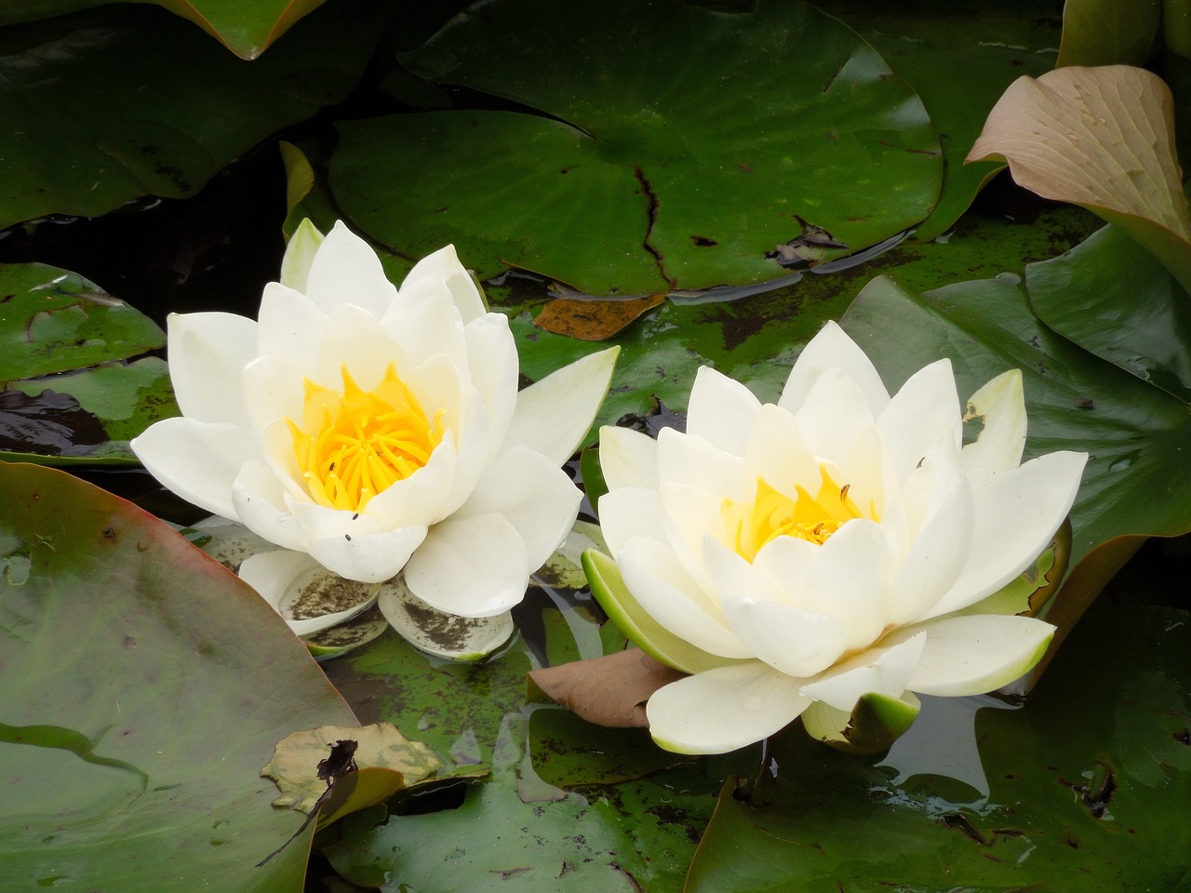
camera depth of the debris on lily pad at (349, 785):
32 cm
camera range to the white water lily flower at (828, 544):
31 cm
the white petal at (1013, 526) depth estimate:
33 cm
